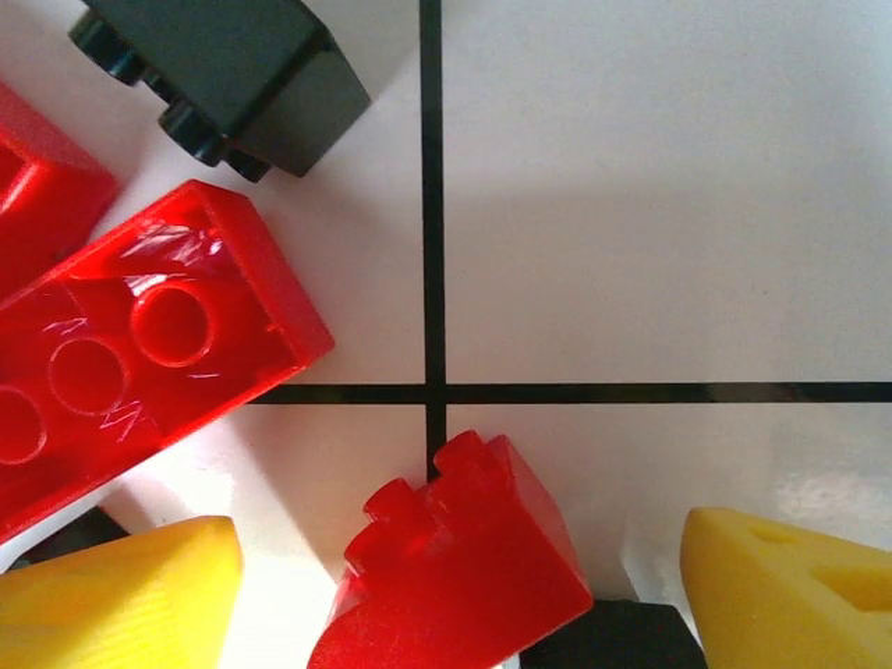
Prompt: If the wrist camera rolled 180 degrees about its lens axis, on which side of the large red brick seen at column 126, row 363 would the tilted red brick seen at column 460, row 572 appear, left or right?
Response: Left

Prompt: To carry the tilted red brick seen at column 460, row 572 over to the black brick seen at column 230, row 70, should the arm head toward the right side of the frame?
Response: No

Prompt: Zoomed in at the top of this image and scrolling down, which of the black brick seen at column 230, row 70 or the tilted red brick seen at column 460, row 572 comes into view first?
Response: The black brick

